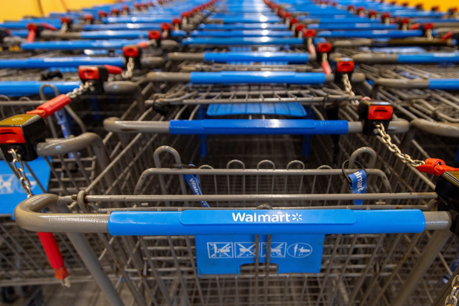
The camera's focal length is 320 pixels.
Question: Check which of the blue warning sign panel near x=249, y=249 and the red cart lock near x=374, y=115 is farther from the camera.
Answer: red cart lock

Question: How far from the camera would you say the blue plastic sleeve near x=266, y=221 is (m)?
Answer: 0.386

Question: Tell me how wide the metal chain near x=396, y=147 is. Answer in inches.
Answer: 0.5

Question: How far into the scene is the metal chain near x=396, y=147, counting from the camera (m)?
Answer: 0.509

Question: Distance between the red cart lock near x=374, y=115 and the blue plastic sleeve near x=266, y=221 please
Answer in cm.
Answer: 30.7

